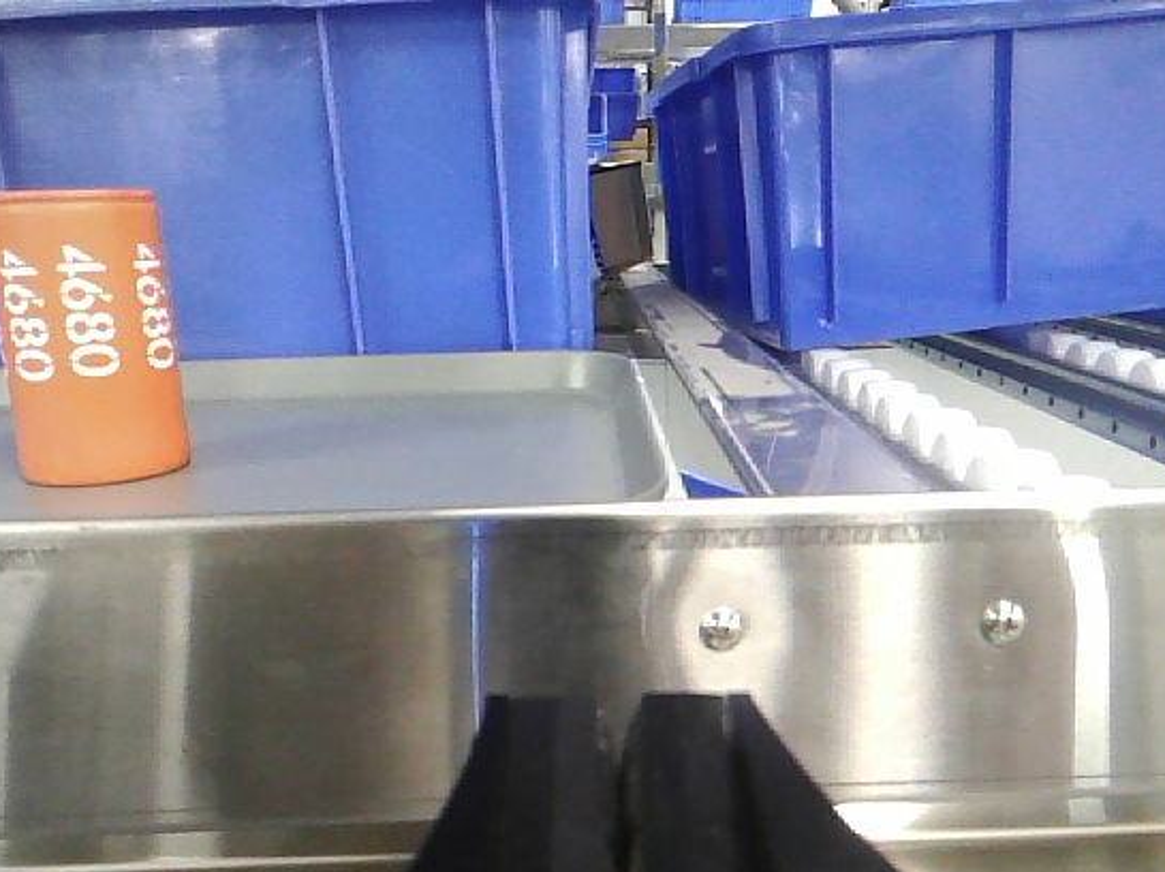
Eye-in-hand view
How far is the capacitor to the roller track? 29.9cm
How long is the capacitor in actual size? 8.2cm
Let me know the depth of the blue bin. 59.8cm
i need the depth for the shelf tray 38.6cm
